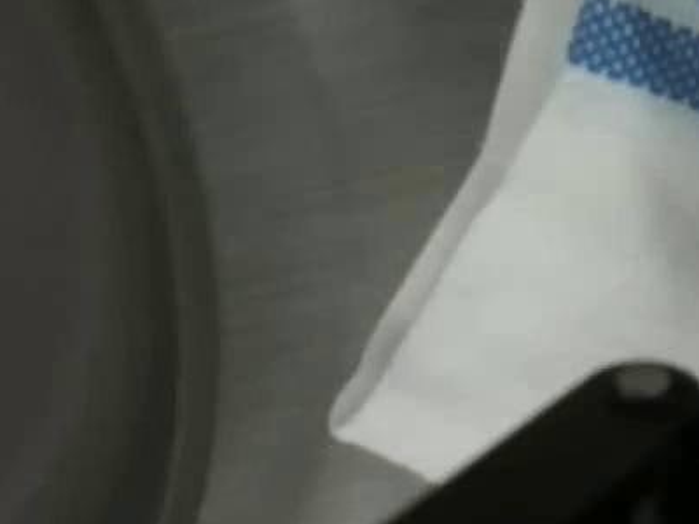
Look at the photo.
### camera to the surface at (657, 467) distance pls
[A] 11 cm
[B] 16 cm
A

### Is the surface at (367, 11) at less than 20 cm from the camera?
[A] No
[B] Yes
A

### Estimate depth: the surface at (91, 210).
[A] 29 cm
[B] 17 cm
A

### Which one's nearer, the surface at (451, 386) or the surface at (20, 416)?
[A] the surface at (451, 386)
[B] the surface at (20, 416)
A

### camera-to-surface at (130, 421) minus camera-to-surface at (201, 400)?
[A] 5 cm
[B] 9 cm
A

### Kindly provide the distance between the surface at (451, 386) and the surface at (201, 400).
[A] 7 cm
[B] 4 cm
A

